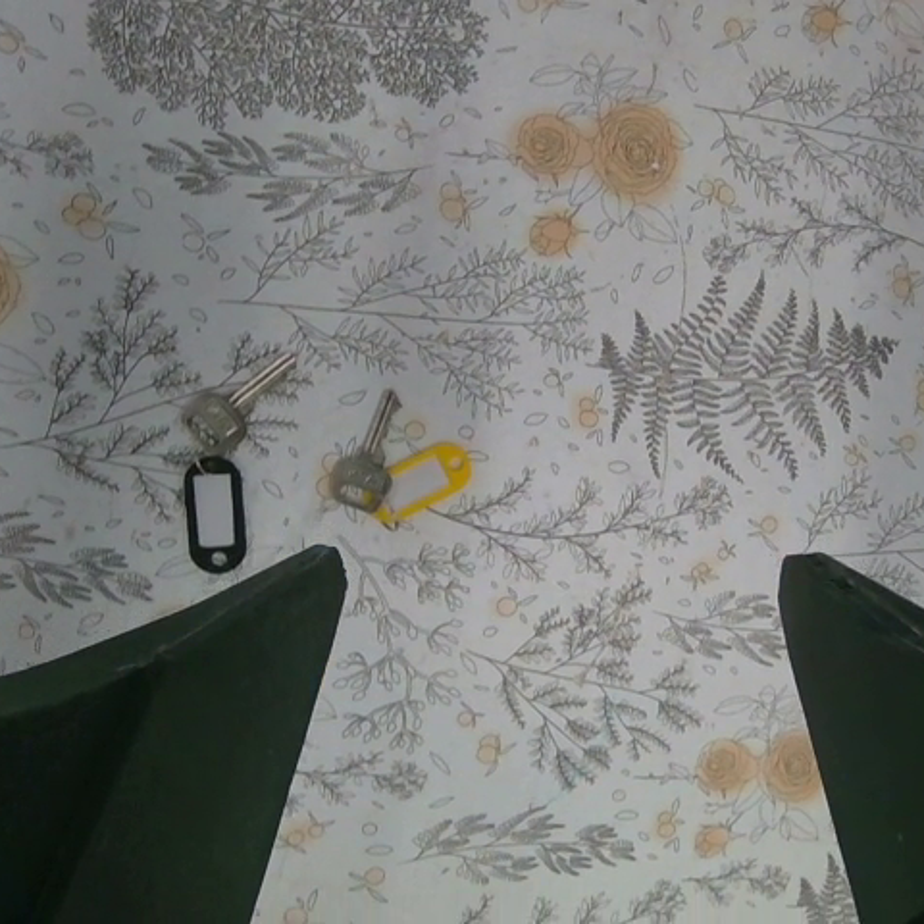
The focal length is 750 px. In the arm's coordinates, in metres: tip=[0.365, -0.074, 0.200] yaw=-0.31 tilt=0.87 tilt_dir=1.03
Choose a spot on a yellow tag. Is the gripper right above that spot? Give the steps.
Yellow tag: pixel (403, 482)
Where the gripper would land: (452, 496)
Offset right in the picture ≈ -0.021 m
Offset up in the picture ≈ 0.007 m
Picture right, in the arm's axes = (cos(yaw), sin(yaw)) = (cos(-0.31), sin(-0.31)) = (0.952, -0.305)
Picture up, in the arm's axes = (-sin(yaw), cos(yaw)) = (0.305, 0.952)
Move = offset right × picture right + offset up × picture up = -0.021 × (0.952, -0.305) + 0.007 × (0.305, 0.952) = (-0.018, 0.013) m
New position = tip + move = (0.365, -0.074) + (-0.018, 0.013) = (0.347, -0.061) m
Length of the move = √((-0.018)² + 0.013²) = 0.022 m
Lined up (within 0.02 m)? 0.022 ≥ 0.02, so no
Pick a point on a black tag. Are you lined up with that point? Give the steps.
Black tag: pixel (212, 505)
Where the gripper would land: (452, 496)
Offset right in the picture ≈ -0.098 m
Offset up in the picture ≈ -0.002 m
Picture right, in the arm's axes = (cos(yaw), sin(yaw)) = (cos(-0.31), sin(-0.31)) = (0.952, -0.305)
Picture up, in the arm's axes = (-sin(yaw), cos(yaw)) = (0.305, 0.952)
Move = offset right × picture right + offset up × picture up = -0.098 × (0.952, -0.305) + (-0.002) × (0.305, 0.952) = (-0.094, 0.028) m
New position = tip + move = (0.365, -0.074) + (-0.094, 0.028) = (0.271, -0.046) m
Length of the move = √((-0.094)² + 0.028²) = 0.098 m
Lined up (within 0.02 m)? 0.098 ≥ 0.02, so no
